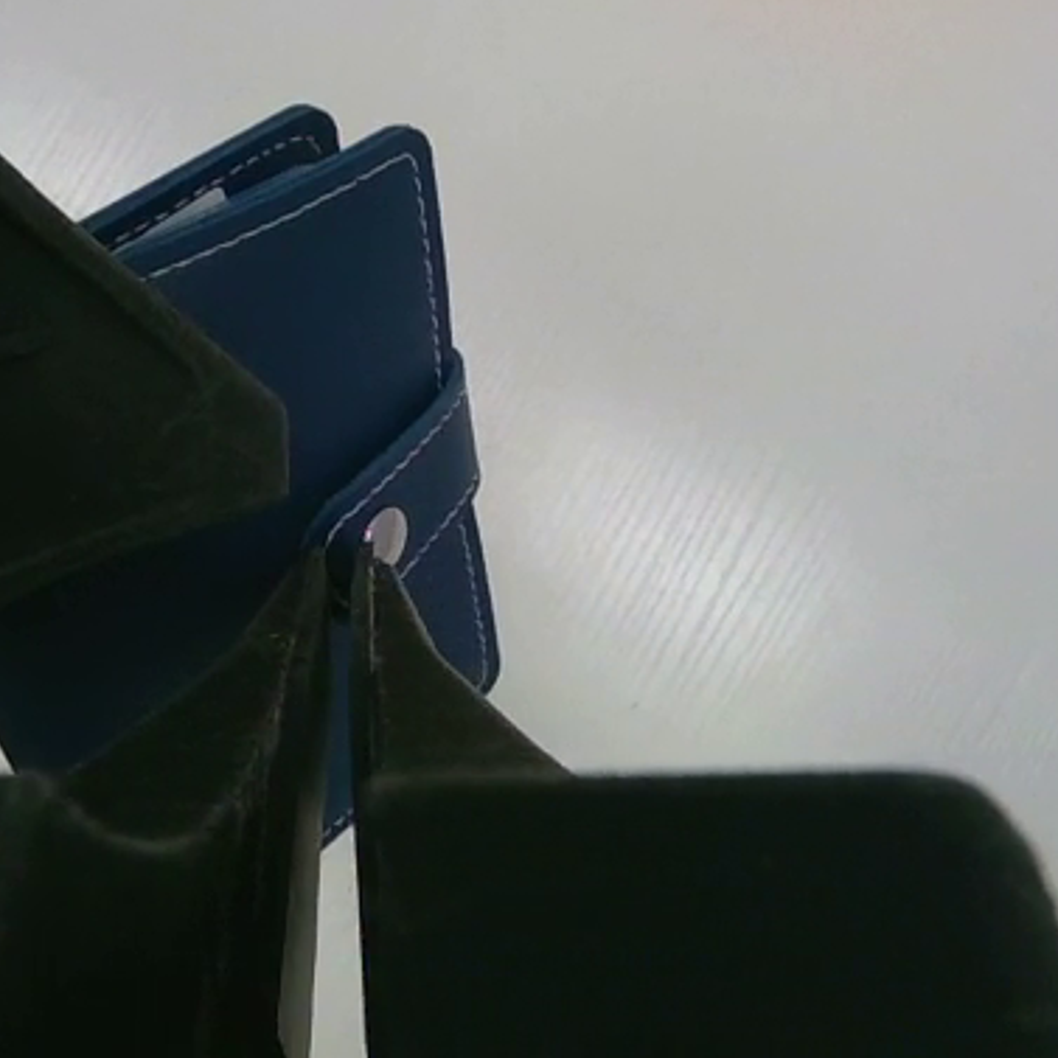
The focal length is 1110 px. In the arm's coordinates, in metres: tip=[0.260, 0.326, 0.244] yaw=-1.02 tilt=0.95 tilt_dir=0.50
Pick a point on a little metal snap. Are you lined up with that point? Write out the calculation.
Little metal snap: at (385, 526)
Going straight down, the gripper lands at: (323, 553)
Gap right in the image: about 0.006 m
Gap up in the image: about 0.008 m
Image right, in the arm's axes = (cos(yaw), sin(yaw)) = (cos(-1.02), sin(-1.02)) = (0.523, -0.852)
Image up, in the arm's axes = (-sin(yaw), cos(yaw)) = (0.852, 0.523)
Move = gap right * image right + gap up * image up = 0.006 * (0.523, -0.852) + 0.008 * (0.852, 0.523) = (0.010, -0.001) m
Goal = tip + move = (0.260, 0.326) + (0.010, -0.001) = (0.270, 0.325) m
Distance to move = sqrt(0.010^2 + (-0.001)^2) = 0.010 m
Lined up (within 0.02 m)? 0.010 < 0.02, so yes
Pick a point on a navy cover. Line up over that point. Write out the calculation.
Navy cover: at (326, 329)
Going straight down, the gripper lands at: (323, 553)
Gap right in the image: about -0.002 m
Gap up in the image: about 0.033 m
Image right, in the arm's axes = (cos(yaw), sin(yaw)) = (cos(-1.02), sin(-1.02)) = (0.523, -0.852)
Image up, in the arm's axes = (-sin(yaw), cos(yaw)) = (0.852, 0.523)
Move = gap right * image right + gap up * image up = -0.002 * (0.523, -0.852) + 0.033 * (0.852, 0.523) = (0.027, 0.019) m
Goal = tip + move = (0.260, 0.326) + (0.027, 0.019) = (0.287, 0.345) m
Distance to move = sqrt(0.027^2 + 0.019^2) = 0.033 m
Lined up before the move (within 0.02 m)? 0.033 >= 0.02, so no
